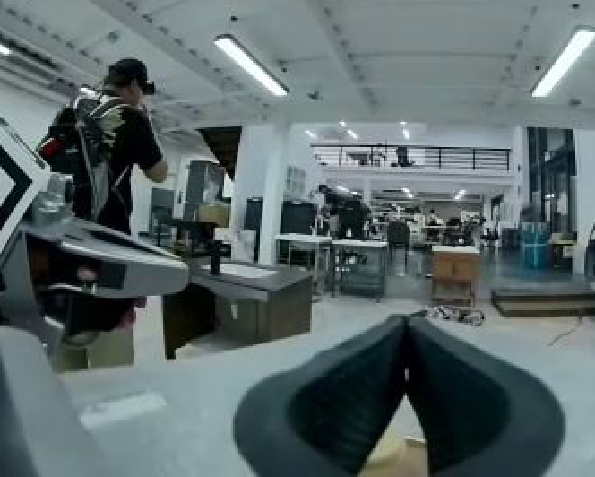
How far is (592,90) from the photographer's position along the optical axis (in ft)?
5.63

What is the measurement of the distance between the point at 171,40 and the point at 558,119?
18.096 feet

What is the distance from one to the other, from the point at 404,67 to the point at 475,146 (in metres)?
3.12

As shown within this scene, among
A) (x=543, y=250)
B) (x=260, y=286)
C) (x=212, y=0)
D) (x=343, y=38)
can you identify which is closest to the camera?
(x=260, y=286)

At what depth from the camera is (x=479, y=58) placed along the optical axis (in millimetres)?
2014

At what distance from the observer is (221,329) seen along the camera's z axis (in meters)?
2.31

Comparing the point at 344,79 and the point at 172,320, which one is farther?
the point at 344,79

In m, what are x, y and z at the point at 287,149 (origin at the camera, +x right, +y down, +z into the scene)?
(-0.222, -1.522, 4.686)

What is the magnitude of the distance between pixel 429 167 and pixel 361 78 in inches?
108.73

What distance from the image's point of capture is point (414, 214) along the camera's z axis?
17.337 feet

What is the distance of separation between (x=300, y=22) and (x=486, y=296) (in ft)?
14.15

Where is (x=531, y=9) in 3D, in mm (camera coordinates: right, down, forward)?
(1773, -1873, 1119)

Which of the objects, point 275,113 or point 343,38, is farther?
point 275,113

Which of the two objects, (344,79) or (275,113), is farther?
(275,113)

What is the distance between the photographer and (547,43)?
54.28 inches

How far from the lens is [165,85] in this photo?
421.5cm

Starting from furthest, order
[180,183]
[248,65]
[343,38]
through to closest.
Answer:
[180,183]
[248,65]
[343,38]

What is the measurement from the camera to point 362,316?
3.20 metres

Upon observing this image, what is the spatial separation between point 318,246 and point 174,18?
3.35 meters

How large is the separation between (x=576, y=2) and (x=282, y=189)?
15.198ft

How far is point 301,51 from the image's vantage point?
272.5 cm

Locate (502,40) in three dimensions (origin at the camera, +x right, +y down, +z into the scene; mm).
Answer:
(1853, -1910, 1615)

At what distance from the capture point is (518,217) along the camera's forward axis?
4414mm
